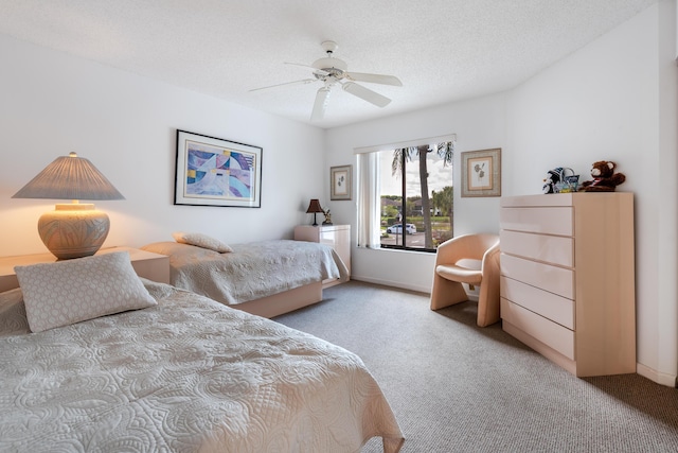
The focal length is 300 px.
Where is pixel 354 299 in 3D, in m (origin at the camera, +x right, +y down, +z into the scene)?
(0.20, 0.93, 3.85)

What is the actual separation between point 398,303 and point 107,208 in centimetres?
322

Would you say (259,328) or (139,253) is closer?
(259,328)

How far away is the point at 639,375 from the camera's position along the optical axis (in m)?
2.08

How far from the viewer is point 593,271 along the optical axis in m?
2.07

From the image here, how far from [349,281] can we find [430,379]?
2797mm

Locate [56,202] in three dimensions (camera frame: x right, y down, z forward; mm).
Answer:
(-2463, -213, 2643)

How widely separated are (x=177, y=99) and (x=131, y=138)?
0.68m

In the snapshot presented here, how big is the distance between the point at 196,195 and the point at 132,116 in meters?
0.97

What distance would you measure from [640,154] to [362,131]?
10.8 feet

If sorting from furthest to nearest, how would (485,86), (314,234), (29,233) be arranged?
1. (314,234)
2. (485,86)
3. (29,233)

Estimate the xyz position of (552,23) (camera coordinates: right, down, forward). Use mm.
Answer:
(1565, -1483, 2221)

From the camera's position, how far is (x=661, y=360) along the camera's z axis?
197cm

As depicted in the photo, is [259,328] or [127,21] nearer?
[259,328]

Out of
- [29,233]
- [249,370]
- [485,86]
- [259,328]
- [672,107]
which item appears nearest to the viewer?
[249,370]

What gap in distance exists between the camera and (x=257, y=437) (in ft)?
2.47

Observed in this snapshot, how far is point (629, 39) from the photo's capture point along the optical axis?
2168 mm

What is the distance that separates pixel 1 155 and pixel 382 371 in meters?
3.31

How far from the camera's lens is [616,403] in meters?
1.77

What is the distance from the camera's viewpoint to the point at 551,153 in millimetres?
2922

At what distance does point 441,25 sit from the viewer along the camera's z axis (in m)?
2.22

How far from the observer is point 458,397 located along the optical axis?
72.9 inches

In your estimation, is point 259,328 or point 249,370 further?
point 259,328
